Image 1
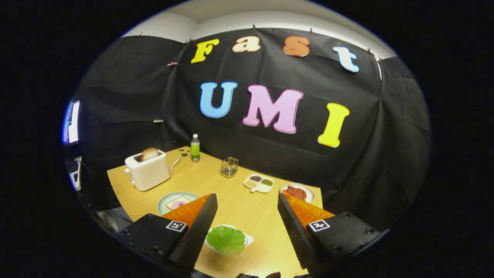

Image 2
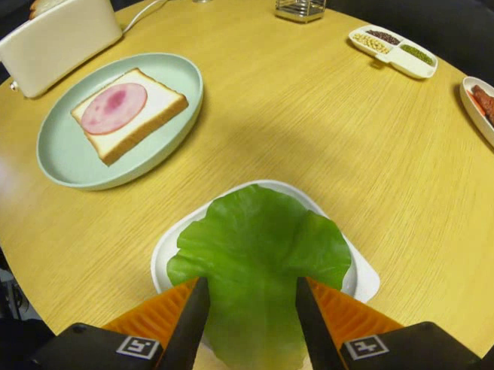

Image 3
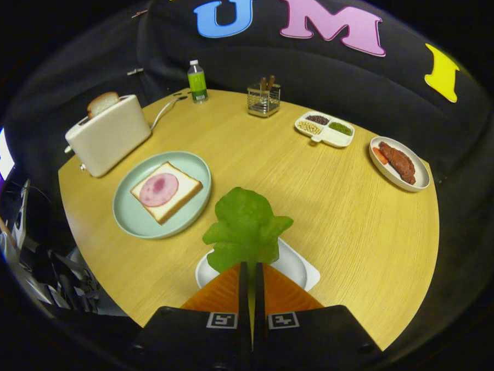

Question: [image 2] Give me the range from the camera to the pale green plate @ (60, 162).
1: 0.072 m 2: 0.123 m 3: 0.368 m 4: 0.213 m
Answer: 4: 0.213 m

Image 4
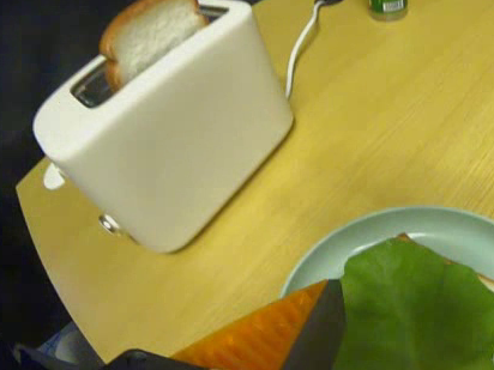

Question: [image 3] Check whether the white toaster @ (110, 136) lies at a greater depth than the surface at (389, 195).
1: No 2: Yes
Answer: 2: Yes

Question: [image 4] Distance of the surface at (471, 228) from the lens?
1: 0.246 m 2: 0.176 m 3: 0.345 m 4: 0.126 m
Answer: 1: 0.246 m

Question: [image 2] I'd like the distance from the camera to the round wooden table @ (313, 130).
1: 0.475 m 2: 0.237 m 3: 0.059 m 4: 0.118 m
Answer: 2: 0.237 m

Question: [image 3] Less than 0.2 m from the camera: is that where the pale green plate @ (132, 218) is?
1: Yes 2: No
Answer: 2: No

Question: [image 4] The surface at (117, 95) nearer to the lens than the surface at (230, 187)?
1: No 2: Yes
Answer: 2: Yes

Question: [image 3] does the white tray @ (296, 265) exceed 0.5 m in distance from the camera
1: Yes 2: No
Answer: 2: No

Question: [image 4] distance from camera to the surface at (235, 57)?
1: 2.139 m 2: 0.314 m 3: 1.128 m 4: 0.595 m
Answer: 2: 0.314 m

